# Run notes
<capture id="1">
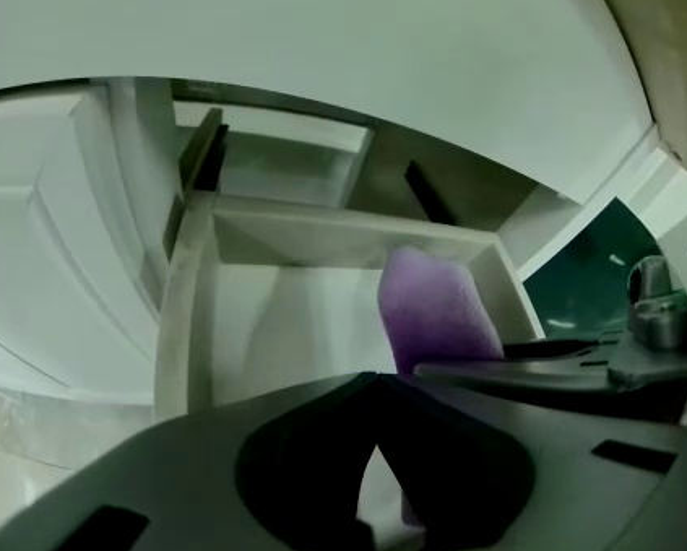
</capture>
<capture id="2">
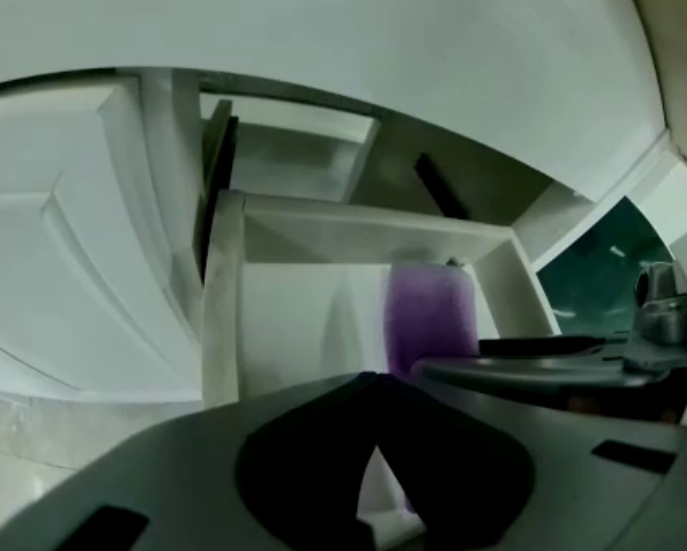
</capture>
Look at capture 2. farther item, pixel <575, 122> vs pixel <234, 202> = pixel <234, 202>
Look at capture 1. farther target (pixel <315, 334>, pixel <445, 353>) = pixel <315, 334>
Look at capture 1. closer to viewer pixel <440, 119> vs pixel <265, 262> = pixel <440, 119>
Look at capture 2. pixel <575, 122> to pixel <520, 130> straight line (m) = 0.035
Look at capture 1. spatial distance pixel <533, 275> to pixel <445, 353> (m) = 0.823
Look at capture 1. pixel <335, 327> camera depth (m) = 0.175
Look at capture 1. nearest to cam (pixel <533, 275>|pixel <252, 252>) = pixel <252, 252>
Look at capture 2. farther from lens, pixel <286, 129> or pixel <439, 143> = pixel <286, 129>
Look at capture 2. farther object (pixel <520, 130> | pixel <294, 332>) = pixel <294, 332>
